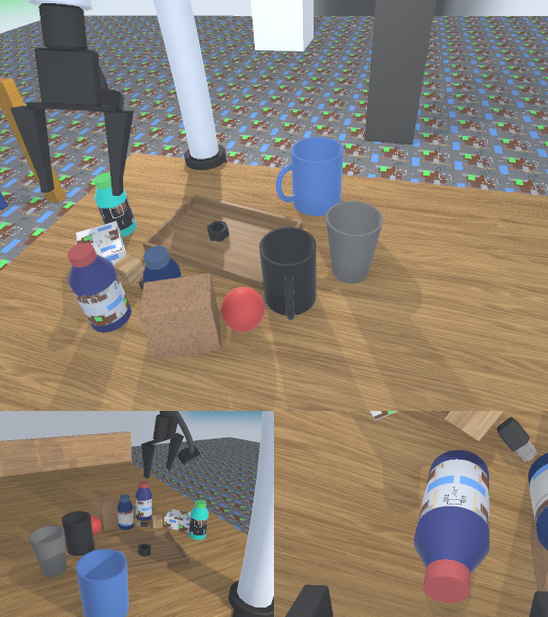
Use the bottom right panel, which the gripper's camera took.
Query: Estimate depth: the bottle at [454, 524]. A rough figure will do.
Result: 0.20 m
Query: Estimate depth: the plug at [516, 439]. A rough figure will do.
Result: 0.23 m
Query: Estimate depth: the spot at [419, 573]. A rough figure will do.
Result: 0.39 m
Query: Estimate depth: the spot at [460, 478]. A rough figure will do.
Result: 0.23 m
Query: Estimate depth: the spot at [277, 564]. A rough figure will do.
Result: 0.44 m
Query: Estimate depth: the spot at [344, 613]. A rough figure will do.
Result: 0.50 m
